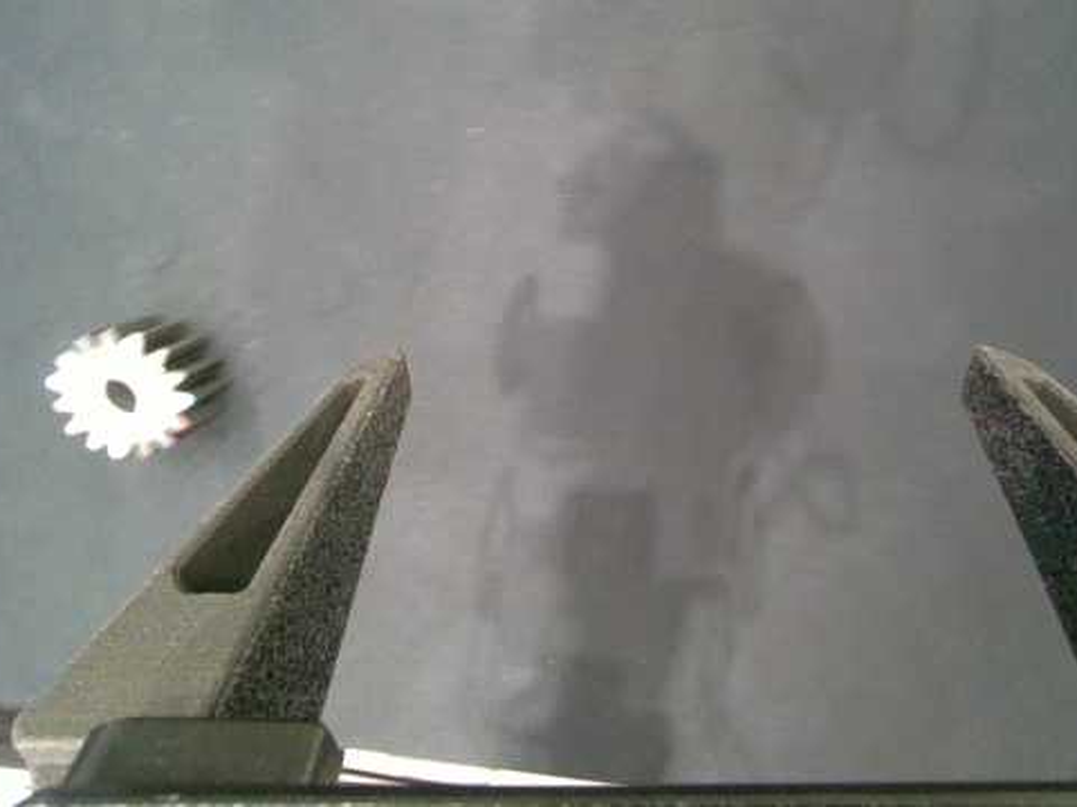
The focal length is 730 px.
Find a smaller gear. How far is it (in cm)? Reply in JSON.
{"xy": [140, 382], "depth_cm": 27.4}
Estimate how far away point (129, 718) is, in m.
0.062
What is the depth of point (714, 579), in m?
0.335
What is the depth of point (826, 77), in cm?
26.9
